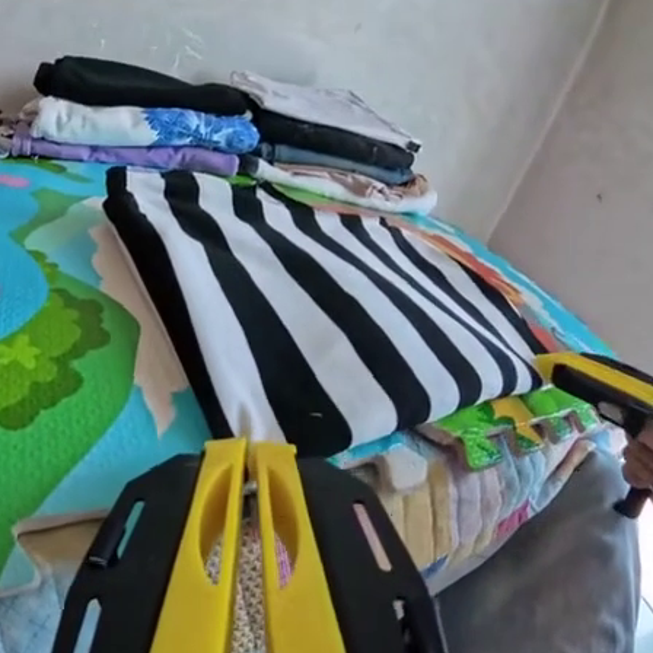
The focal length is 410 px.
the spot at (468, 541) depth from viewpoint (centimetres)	33.2
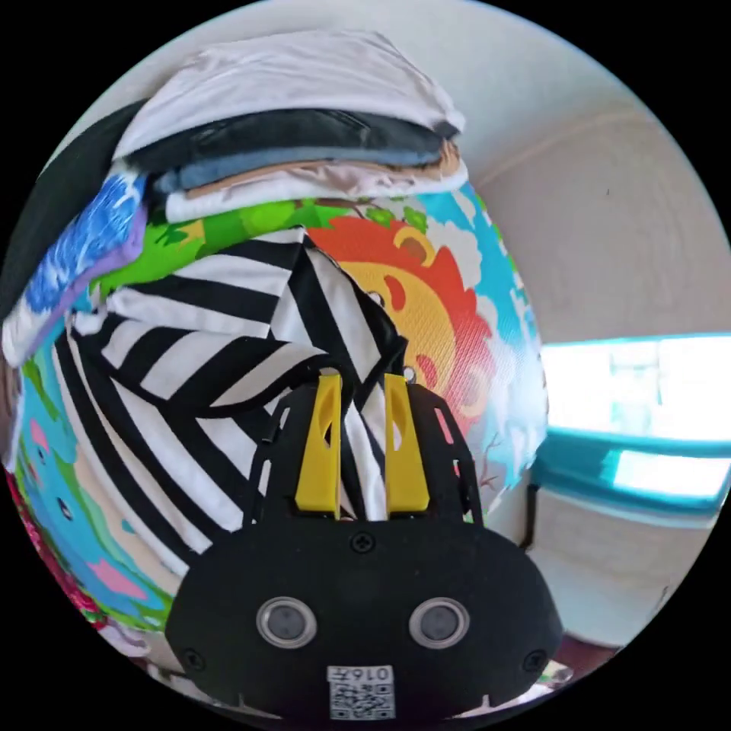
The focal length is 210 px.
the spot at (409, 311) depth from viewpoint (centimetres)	21.2
